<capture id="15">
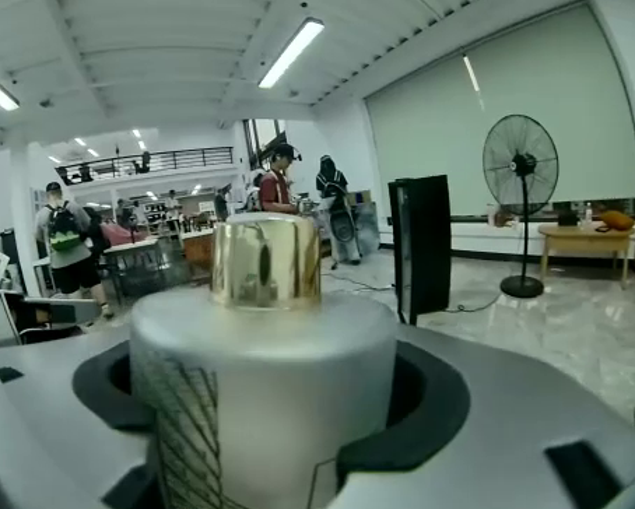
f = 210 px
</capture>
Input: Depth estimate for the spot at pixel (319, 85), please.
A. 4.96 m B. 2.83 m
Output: B.
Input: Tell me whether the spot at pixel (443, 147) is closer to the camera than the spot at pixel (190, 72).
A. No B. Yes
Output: A.
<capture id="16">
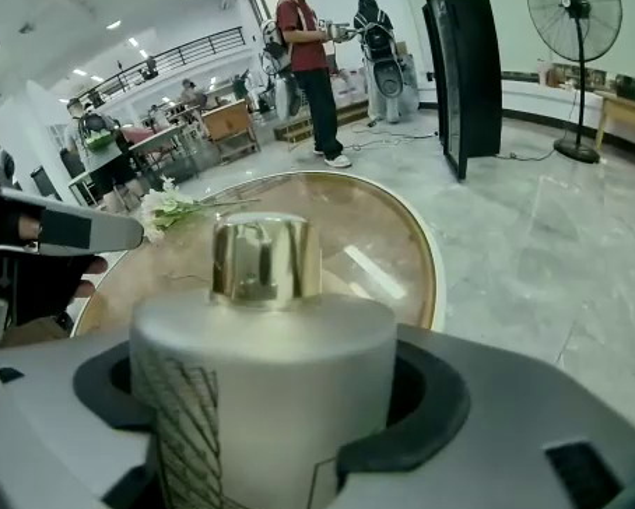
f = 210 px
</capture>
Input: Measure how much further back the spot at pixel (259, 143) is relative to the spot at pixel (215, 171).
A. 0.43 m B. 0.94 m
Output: A.
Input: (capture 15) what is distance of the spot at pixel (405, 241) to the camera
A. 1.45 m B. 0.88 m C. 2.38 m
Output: A.
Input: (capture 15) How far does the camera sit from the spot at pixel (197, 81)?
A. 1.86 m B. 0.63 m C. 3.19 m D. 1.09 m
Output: A.
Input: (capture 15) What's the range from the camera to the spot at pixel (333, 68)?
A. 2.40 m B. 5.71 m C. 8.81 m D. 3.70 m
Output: A.
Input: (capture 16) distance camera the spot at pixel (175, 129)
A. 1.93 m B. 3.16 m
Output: A.
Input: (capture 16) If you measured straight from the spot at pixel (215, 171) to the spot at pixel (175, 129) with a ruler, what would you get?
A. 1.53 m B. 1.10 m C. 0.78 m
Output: C.
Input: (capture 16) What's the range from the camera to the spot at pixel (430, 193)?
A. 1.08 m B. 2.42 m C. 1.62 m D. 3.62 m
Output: A.
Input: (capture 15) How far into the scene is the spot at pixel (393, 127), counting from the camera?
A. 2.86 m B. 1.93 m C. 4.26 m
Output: A.
